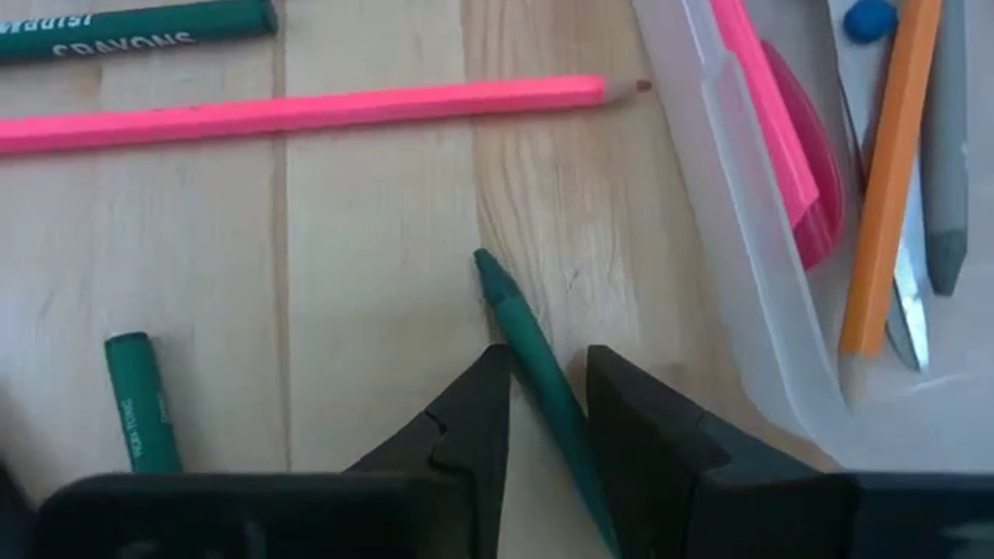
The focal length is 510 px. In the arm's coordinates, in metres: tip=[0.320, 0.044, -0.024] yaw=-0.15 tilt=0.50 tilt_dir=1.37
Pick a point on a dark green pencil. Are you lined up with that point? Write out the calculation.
Dark green pencil: pixel (521, 328)
Going straight down, the gripper lands at: (546, 369)
Gap right in the image ≈ -0.006 m
Gap up in the image ≈ 0.008 m
Image right, in the arm's axes = (cos(yaw), sin(yaw)) = (cos(-0.15), sin(-0.15)) = (0.989, -0.149)
Image up, in the arm's axes = (-sin(yaw), cos(yaw)) = (0.149, 0.989)
Move = gap right · image right + gap up · image up = -0.006 · (0.989, -0.149) + 0.008 · (0.149, 0.989) = (-0.005, 0.009) m
Target = tip + move = (0.320, 0.044) + (-0.005, 0.009) = (0.315, 0.053) m
Length of the move = √((-0.005)² + 0.009²) = 0.010 m
Lined up (within 0.02 m)? 0.010 < 0.02, so yes
